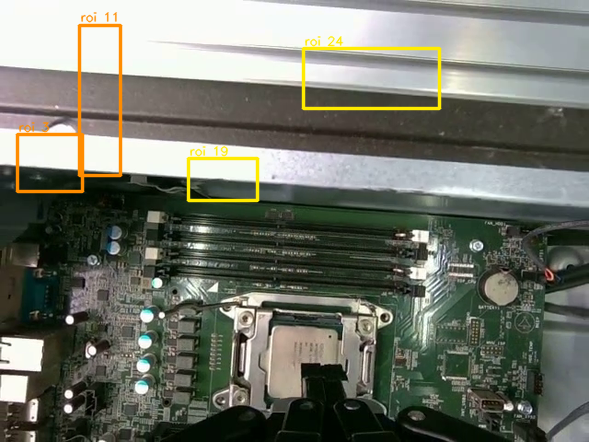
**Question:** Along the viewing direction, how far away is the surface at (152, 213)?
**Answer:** 0.201 metres.

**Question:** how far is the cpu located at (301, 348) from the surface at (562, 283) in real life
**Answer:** 0.168 metres.

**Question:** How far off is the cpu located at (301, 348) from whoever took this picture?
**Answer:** 0.208 metres.

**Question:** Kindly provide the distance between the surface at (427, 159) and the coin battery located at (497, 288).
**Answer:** 0.177 metres.

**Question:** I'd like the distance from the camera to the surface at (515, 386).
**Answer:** 0.216 metres.

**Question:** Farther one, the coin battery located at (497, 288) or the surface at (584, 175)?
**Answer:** The coin battery located at (497, 288).

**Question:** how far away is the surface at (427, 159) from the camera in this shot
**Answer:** 0.069 metres.

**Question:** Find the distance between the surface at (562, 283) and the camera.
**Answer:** 0.226 metres.

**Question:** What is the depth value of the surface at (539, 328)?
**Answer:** 0.217 metres.

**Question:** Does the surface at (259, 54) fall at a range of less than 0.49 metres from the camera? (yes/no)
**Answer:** Yes.

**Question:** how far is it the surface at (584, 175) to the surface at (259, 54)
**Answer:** 0.217 metres.

